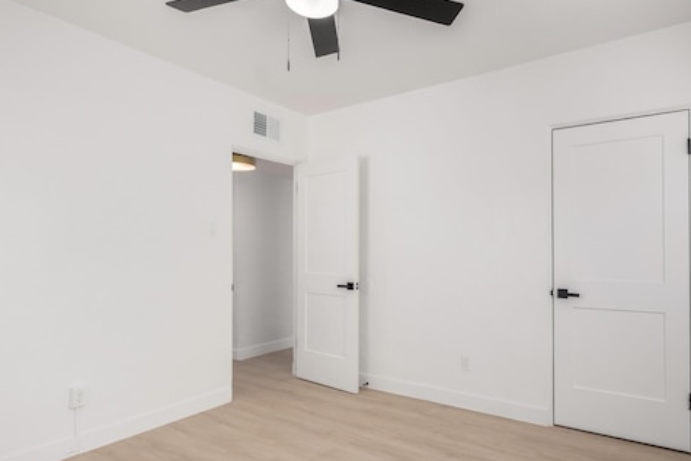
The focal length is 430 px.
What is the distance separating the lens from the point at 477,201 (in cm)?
346

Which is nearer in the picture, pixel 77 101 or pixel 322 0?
pixel 322 0

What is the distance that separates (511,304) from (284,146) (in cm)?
262

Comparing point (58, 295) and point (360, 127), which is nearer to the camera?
point (58, 295)

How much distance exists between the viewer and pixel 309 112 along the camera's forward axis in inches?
179

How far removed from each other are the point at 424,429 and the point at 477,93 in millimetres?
2660

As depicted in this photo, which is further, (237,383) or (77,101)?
(237,383)

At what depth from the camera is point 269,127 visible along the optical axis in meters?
4.23

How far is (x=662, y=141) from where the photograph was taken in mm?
2659

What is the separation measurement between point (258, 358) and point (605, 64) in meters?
4.64

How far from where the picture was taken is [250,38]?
9.89 ft

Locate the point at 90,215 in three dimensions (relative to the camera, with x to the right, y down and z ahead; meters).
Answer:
(-1.65, -0.09, 2.98)

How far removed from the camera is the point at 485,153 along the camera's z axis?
343cm

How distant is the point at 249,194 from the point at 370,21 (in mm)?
3306

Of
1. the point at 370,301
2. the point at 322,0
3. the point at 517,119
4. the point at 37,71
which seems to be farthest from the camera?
the point at 370,301

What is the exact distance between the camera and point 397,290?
391 centimetres

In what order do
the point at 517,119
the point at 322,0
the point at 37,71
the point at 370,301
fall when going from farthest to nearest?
the point at 370,301, the point at 517,119, the point at 37,71, the point at 322,0

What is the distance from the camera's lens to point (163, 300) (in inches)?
132

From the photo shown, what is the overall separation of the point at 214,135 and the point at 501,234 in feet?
8.19

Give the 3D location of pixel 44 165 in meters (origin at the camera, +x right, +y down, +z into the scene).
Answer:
(-1.81, -0.39, 2.79)

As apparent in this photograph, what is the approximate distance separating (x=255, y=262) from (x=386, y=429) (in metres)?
3.13

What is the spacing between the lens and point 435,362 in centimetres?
362

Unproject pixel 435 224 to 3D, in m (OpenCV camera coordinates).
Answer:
(0.79, -0.05, 3.69)
